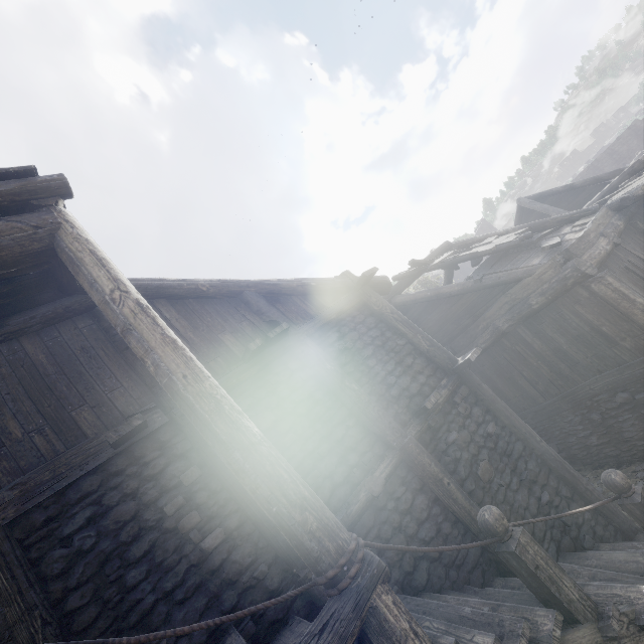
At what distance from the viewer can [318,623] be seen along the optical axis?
244 centimetres

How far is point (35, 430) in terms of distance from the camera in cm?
438

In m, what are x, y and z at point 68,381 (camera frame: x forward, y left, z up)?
(4.84, 3.81, -0.90)

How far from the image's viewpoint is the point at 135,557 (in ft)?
13.0

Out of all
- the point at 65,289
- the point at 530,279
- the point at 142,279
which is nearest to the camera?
the point at 65,289

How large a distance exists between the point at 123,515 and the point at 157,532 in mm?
492

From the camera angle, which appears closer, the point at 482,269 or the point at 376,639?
the point at 376,639

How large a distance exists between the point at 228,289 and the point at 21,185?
135 inches

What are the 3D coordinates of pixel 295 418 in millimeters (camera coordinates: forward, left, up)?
(5637, 467, -1682)

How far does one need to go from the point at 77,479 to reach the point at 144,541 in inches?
47.5

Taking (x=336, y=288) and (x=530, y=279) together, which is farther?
(x=530, y=279)

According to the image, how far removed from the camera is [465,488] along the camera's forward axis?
5.72 meters

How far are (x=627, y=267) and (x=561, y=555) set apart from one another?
6.94 metres

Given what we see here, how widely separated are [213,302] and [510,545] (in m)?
5.88

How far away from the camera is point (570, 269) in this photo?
754 centimetres

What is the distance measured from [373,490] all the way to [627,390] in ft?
22.8

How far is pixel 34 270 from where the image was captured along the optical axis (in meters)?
4.68

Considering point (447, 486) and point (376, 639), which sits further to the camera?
point (447, 486)

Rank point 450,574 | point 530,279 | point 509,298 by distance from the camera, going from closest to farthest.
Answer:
point 450,574, point 530,279, point 509,298

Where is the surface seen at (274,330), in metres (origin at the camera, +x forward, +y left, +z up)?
(5.98, 0.89, -0.16)

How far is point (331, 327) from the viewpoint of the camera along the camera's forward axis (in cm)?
705

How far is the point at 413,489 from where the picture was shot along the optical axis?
5.44m

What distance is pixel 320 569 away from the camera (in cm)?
266
